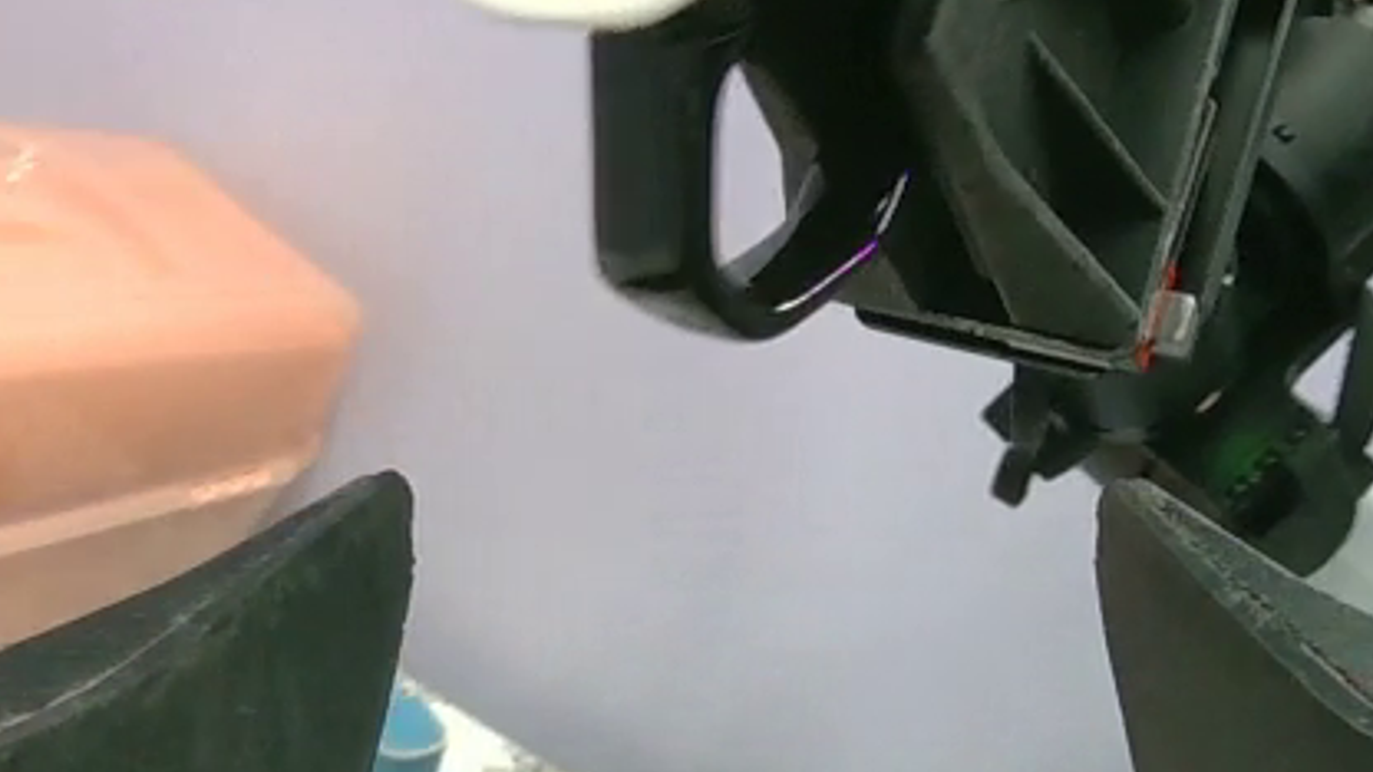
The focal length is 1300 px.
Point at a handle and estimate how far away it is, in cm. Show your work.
Position in the image: (655, 77)
Opposite edges: (749, 10), (757, 337)
Apparent size = √((757 - 749)² + (337 - 10)²) = 327 px
True size ≈ 3.6 cm
Depth = focal length · true size / apparent size = 1300 · 3.6 / 327 = 14.3 cm
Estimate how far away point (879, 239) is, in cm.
18.8
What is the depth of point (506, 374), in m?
0.838
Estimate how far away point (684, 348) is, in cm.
82.9
